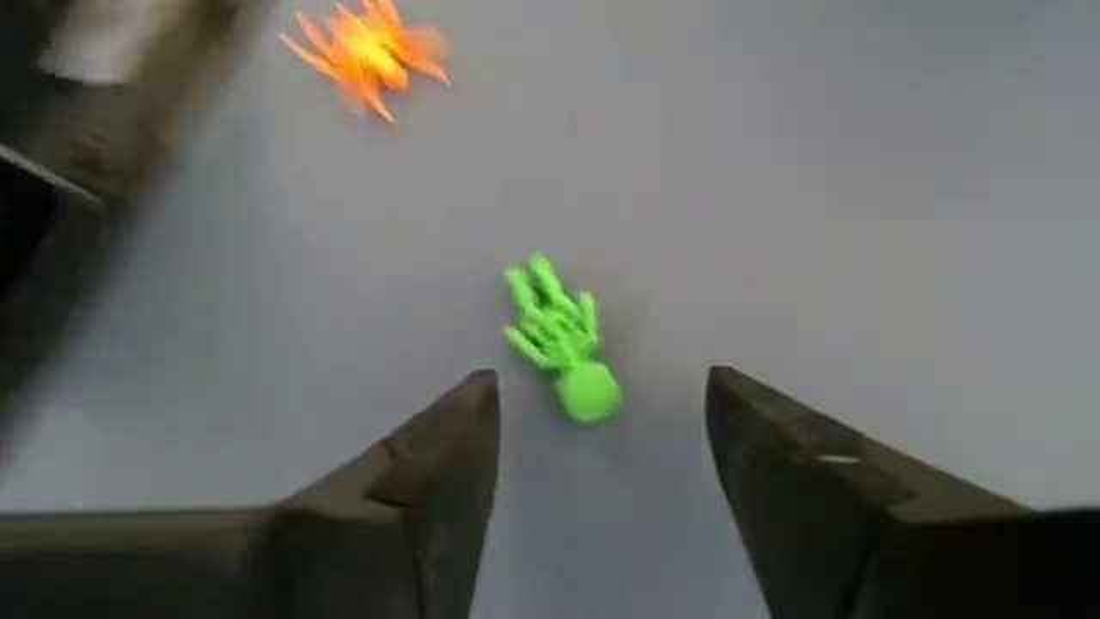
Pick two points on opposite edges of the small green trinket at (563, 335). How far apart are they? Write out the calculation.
Physical span ≈ 3.9 cm
Edge pixels: (509, 268), (619, 405)
Span in the image = √((619 - 509)² + (405 - 268)²) = 176 px
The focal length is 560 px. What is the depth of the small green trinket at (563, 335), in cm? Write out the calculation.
Distance = focal length · physical span / span in the image = 560 · 3.9 / 176 = 12.4 cm
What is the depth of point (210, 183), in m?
0.133
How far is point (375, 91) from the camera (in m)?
0.139
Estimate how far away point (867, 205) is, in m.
0.137
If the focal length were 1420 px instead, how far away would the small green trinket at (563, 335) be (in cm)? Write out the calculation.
Distance = focal length · physical span / span in the image = 1420 · 3.9 / 176 = 31.5 cm
